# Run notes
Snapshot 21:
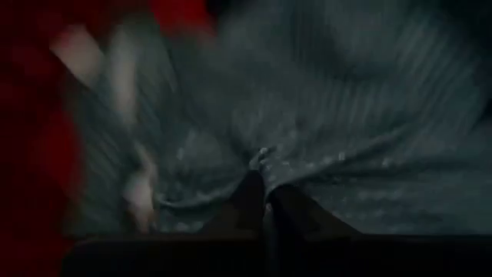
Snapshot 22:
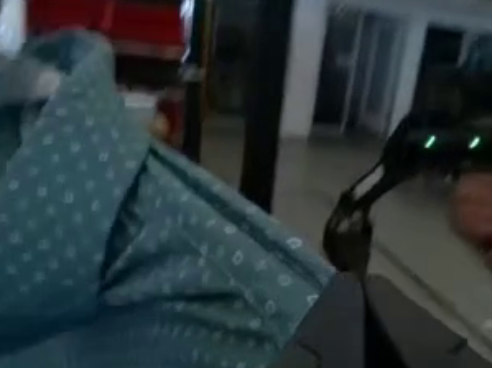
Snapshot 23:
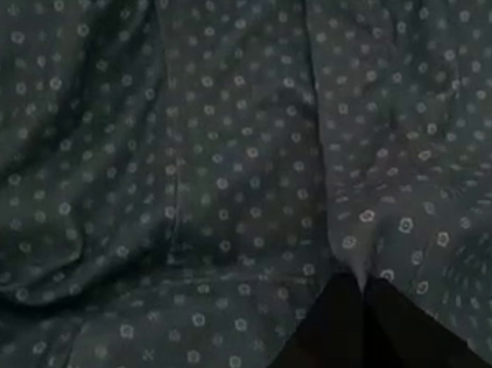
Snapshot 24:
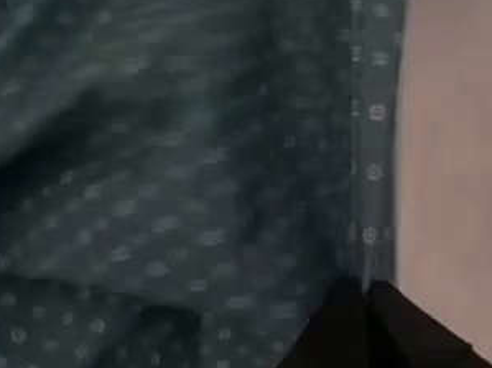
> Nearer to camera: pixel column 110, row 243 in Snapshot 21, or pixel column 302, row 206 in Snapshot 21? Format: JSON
{"value": "pixel column 110, row 243 in Snapshot 21"}
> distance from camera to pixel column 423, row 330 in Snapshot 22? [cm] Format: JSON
{"value_cm": 7.5}
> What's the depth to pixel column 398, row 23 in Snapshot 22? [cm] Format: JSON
{"value_cm": 518.7}
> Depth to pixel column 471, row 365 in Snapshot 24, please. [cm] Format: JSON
{"value_cm": 6.5}
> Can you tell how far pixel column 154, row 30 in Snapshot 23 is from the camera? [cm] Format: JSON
{"value_cm": 19.0}
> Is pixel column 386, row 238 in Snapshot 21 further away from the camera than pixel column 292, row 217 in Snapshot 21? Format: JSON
{"value": false}
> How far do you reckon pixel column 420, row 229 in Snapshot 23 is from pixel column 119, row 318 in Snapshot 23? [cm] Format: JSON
{"value_cm": 9.0}
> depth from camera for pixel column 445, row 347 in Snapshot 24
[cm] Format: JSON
{"value_cm": 7.1}
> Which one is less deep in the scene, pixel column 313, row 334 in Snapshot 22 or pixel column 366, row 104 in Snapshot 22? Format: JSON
{"value": "pixel column 313, row 334 in Snapshot 22"}
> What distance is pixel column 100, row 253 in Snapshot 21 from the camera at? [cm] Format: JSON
{"value_cm": 3.5}
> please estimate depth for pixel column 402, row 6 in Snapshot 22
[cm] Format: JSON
{"value_cm": 515.2}
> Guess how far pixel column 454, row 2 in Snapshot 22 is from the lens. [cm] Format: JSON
{"value_cm": 504.4}
